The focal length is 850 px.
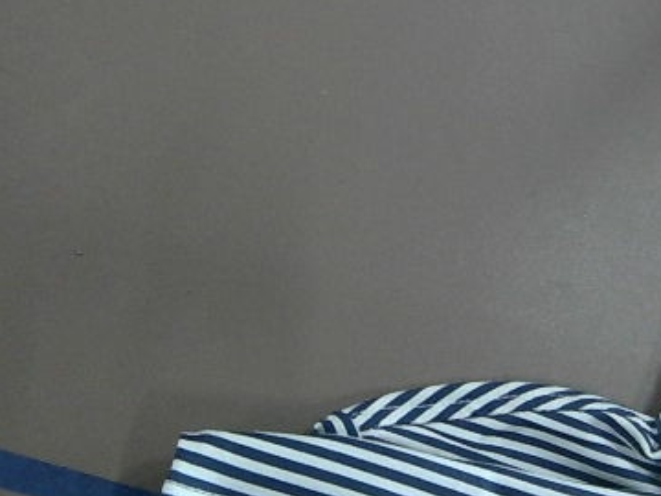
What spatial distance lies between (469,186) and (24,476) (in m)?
0.176

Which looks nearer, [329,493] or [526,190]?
[329,493]

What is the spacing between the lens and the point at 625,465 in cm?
28.5

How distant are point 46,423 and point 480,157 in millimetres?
175

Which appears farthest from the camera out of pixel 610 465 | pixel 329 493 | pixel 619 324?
pixel 619 324

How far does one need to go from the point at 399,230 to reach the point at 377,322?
35mm

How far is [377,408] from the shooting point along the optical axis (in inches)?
10.95

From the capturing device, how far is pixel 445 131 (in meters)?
0.322

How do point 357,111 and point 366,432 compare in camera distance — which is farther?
point 357,111

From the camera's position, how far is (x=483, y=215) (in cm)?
31.3

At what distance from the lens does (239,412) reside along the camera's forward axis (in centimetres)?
27.4

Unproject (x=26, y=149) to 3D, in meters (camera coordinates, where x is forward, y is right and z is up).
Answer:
(0.287, -0.100, 0.033)

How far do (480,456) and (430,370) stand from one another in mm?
32

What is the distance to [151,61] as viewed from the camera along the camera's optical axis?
30.6cm

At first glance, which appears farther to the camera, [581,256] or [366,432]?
[581,256]

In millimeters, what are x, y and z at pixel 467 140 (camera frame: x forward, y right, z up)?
(322, 52, 41)

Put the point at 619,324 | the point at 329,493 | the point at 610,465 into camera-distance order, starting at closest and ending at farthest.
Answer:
1. the point at 329,493
2. the point at 610,465
3. the point at 619,324

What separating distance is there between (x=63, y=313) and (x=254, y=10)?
0.132m

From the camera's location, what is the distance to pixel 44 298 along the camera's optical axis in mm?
273

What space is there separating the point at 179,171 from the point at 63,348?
69 millimetres

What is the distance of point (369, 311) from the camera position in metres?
0.293

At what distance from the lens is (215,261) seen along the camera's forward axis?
0.288 meters

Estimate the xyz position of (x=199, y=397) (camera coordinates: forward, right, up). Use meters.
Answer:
(0.272, -0.041, -0.046)
